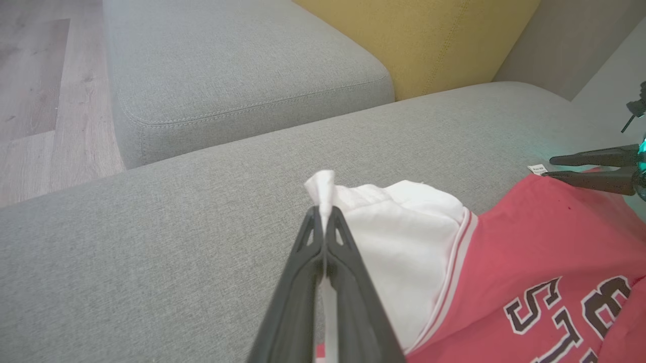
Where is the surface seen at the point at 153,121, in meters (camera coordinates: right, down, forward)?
(-0.255, -0.106, 0.364)

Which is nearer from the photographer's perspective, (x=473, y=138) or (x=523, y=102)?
(x=473, y=138)

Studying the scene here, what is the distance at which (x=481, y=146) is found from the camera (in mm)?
322

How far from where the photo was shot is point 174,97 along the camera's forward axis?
0.379 meters

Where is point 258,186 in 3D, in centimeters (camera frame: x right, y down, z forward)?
(-6.5, -0.6, 24.6)

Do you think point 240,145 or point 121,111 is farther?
point 121,111

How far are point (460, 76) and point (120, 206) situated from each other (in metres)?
0.682

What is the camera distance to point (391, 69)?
618 millimetres

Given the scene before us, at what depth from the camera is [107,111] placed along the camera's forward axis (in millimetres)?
858

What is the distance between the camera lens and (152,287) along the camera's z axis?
0.175 m

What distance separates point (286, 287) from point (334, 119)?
0.324m

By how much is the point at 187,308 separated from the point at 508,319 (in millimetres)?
236

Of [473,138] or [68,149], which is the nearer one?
[473,138]

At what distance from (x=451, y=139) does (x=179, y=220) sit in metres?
0.332

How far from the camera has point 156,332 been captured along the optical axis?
157mm

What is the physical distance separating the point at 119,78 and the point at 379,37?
567 mm

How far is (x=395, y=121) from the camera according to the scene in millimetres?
359

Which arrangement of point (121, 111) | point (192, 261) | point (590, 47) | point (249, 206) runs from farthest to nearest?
point (590, 47) → point (121, 111) → point (249, 206) → point (192, 261)

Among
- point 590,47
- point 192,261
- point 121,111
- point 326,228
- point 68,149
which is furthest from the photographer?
point 68,149

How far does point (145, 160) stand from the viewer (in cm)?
37.9

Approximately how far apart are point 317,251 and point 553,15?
0.847 metres

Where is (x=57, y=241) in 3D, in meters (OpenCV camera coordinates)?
(-0.221, 0.041, 0.194)

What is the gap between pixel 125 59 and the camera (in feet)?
1.456
